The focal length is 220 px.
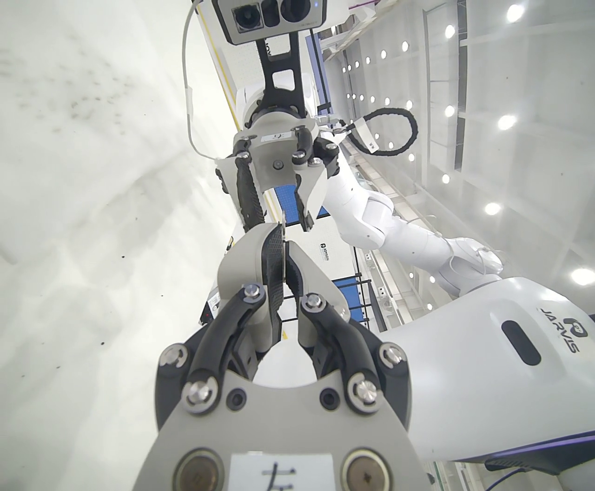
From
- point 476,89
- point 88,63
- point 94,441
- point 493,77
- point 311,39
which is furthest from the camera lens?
point 476,89

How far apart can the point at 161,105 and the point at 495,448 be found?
66.1 cm

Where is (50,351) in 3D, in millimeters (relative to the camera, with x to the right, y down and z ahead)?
(-150, 66, 127)

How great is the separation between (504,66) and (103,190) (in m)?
5.84

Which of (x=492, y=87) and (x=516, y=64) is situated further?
(x=492, y=87)

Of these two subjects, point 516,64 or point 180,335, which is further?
point 516,64

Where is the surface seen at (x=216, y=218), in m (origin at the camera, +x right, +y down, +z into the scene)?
(-0.130, -0.048, 0.393)

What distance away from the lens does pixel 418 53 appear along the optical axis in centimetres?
477.6

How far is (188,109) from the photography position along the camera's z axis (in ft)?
1.15

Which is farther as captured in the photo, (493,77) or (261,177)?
(493,77)

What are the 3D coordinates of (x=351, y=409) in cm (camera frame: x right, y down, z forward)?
(1.6, 4.3, 5.7)

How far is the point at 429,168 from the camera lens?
5.54 m

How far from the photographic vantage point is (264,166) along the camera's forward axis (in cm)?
17.9

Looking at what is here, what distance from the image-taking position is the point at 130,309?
192 mm

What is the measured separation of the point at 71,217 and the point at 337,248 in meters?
4.11

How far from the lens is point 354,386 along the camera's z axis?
0.198 ft

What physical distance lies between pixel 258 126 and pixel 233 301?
0.16m

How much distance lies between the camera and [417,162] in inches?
231.21

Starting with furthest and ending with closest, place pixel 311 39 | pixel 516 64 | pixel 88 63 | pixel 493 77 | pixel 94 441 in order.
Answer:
pixel 493 77
pixel 516 64
pixel 311 39
pixel 88 63
pixel 94 441

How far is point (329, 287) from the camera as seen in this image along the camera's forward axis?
0.330ft

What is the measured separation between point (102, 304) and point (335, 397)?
19.2 centimetres

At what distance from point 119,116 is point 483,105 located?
593.3 centimetres

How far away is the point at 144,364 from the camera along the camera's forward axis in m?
0.19
